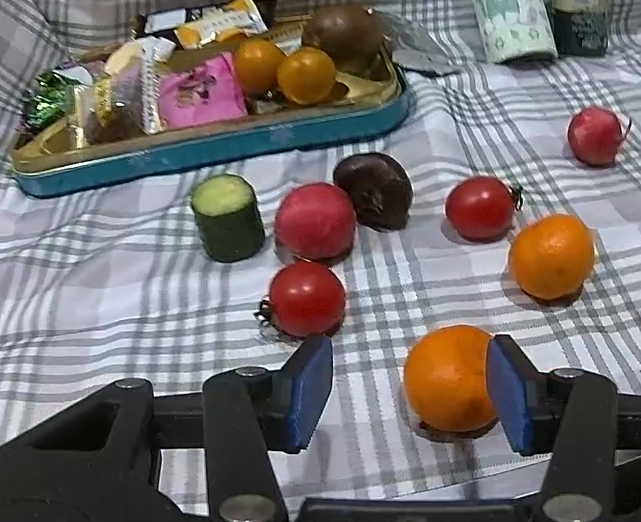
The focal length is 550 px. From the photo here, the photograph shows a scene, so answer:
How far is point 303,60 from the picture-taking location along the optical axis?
331 mm

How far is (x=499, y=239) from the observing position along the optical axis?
27.7cm

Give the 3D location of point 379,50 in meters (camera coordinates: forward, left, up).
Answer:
(0.390, -0.042, 0.157)

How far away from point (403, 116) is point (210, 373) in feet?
0.735

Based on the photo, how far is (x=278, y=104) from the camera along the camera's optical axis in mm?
358

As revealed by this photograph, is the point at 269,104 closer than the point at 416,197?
No

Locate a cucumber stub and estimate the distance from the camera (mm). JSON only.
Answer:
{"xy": [227, 217], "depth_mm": 273}

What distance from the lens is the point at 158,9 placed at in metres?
0.488

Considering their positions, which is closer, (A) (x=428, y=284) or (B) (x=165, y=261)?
(A) (x=428, y=284)

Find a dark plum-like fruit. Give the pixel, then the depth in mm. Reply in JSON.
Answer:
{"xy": [374, 189], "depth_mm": 283}

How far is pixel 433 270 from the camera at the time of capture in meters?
0.267

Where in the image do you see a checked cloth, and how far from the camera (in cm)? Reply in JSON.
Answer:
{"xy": [38, 328], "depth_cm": 26.5}

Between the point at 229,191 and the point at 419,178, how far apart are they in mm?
112

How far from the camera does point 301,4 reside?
505mm

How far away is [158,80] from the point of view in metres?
0.367

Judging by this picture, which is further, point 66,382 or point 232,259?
point 232,259

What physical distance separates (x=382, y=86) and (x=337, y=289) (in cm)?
17.3

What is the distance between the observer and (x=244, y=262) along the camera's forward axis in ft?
0.949

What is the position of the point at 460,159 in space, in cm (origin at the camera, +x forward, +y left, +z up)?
(32.9, -8.6, 6.3)

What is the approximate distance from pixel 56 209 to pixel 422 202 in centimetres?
24.7
